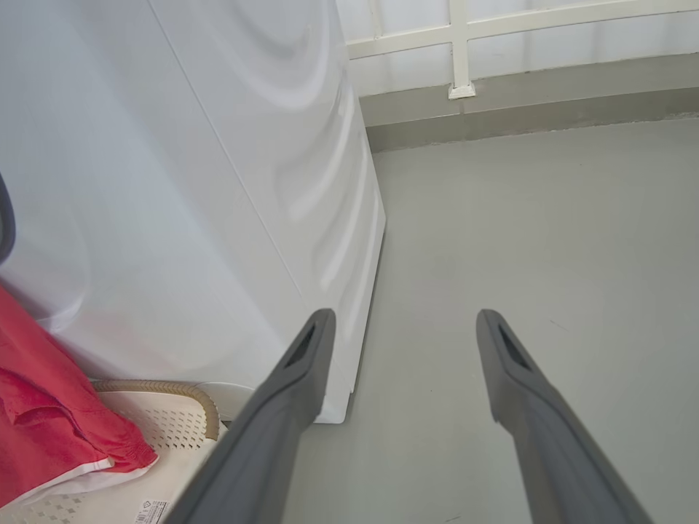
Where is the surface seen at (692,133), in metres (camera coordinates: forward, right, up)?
(0.746, 0.794, 0.306)

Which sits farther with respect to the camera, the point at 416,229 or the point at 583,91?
the point at 583,91

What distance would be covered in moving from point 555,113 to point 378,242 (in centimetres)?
61.2

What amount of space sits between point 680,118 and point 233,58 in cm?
106.2

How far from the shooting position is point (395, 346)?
0.54 metres

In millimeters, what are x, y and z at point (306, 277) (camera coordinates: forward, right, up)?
(369, -43, -16)

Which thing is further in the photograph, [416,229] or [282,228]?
[416,229]

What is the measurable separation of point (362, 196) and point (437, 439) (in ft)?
1.28

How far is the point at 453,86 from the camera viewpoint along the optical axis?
102.5 centimetres

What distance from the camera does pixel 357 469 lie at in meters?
0.42

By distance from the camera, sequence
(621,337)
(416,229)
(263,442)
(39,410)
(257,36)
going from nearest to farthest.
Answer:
(263,442) → (257,36) → (39,410) → (621,337) → (416,229)

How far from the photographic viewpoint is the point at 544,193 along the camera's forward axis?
0.72 metres

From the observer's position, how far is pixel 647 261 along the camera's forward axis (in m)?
0.52

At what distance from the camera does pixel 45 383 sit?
0.37 meters

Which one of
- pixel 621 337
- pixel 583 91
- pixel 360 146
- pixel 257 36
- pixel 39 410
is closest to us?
pixel 257 36

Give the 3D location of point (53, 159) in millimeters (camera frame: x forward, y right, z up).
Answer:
(226, -170, 58)

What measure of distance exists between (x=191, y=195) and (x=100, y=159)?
0.05 metres

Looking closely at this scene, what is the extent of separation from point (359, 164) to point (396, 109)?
58.0 centimetres

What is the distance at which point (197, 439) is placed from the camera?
0.47 meters

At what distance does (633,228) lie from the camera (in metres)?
0.58

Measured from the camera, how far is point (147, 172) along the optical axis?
220 millimetres

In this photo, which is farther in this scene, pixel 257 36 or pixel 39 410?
pixel 39 410

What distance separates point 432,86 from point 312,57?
0.84m
